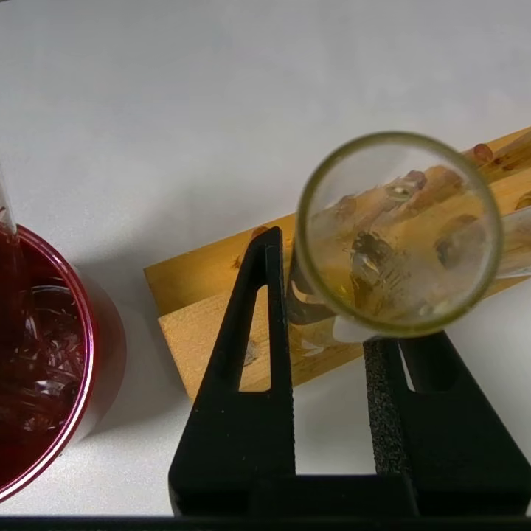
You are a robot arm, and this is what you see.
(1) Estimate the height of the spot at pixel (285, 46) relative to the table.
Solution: Relative to the table, the height of the spot at pixel (285, 46) is 0 millimetres.
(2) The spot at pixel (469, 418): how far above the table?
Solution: The spot at pixel (469, 418) is 154 millimetres above the table.
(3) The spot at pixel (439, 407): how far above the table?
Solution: The spot at pixel (439, 407) is 152 millimetres above the table.
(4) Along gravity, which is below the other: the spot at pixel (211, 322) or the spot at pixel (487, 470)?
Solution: The one that's lower is the spot at pixel (211, 322).
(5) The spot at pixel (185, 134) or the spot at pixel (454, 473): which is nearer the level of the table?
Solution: Of the spot at pixel (185, 134) and the spot at pixel (454, 473), the spot at pixel (185, 134) is lower.
